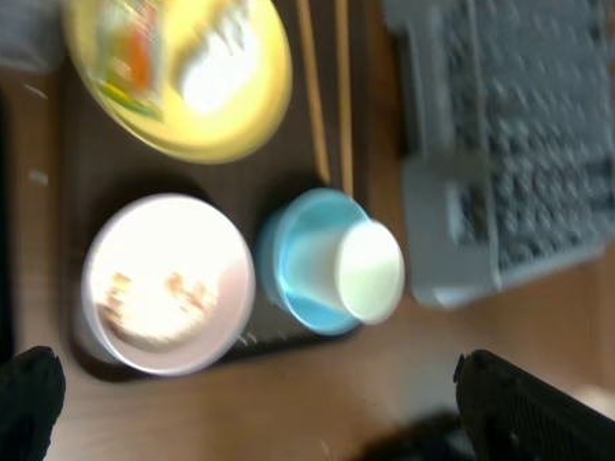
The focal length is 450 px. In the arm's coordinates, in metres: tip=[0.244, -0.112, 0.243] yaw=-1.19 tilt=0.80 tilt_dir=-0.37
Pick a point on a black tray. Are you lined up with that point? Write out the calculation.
Black tray: pixel (117, 171)
Where the gripper would land if it went straight down: (45, 291)
Offset right in the picture ≈ 0.044 m
Offset up in the picture ≈ 0.087 m
Picture right, in the arm's axes = (cos(yaw), sin(yaw)) = (cos(-1.19), sin(-1.19)) = (0.372, -0.928)
Picture up, in the arm's axes = (-sin(yaw), cos(yaw)) = (0.928, 0.372)
Move = offset right × picture right + offset up × picture up = 0.044 × (0.372, -0.928) + 0.087 × (0.928, 0.372) = (0.097, -0.008) m
Goal = tip + move = (0.244, -0.112) + (0.097, -0.008) = (0.341, -0.120) m
Distance to move = √(0.097² + (-0.008)²) = 0.097 m
Lined up (within 0.02 m)? 0.097 ≥ 0.02, so no
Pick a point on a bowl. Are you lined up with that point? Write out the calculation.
Bowl: pixel (169, 234)
Where the gripper would land if it went straight down: (45, 291)
Offset right in the picture ≈ 0.080 m
Offset up in the picture ≈ 0.041 m
Picture right, in the arm's axes = (cos(yaw), sin(yaw)) = (cos(-1.19), sin(-1.19)) = (0.372, -0.928)
Picture up, in the arm's axes = (-sin(yaw), cos(yaw)) = (0.928, 0.372)
Move = offset right × picture right + offset up × picture up = 0.080 × (0.372, -0.928) + 0.041 × (0.928, 0.372) = (0.068, -0.059) m
Goal = tip + move = (0.244, -0.112) + (0.068, -0.059) = (0.312, -0.171) m
Distance to move = √(0.068² + (-0.059)²) = 0.090 m
Lined up (within 0.02 m)? 0.090 ≥ 0.02, so no
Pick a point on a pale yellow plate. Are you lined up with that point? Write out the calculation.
Pale yellow plate: pixel (211, 138)
Where the gripper would land if it went straight down: (45, 291)
Offset right in the picture ≈ 0.120 m
Offset up in the picture ≈ 0.123 m
Picture right, in the arm's axes = (cos(yaw), sin(yaw)) = (cos(-1.19), sin(-1.19)) = (0.372, -0.928)
Picture up, in the arm's axes = (-sin(yaw), cos(yaw)) = (0.928, 0.372)
Move = offset right × picture right + offset up × picture up = 0.120 × (0.372, -0.928) + 0.123 × (0.928, 0.372) = (0.159, -0.066) m
Goal = tip + move = (0.244, -0.112) + (0.159, -0.066) = (0.403, -0.178) m
Distance to move = √(0.159² + (-0.066)²) = 0.172 m
Lined up (within 0.02 m)? 0.172 ≥ 0.02, so no
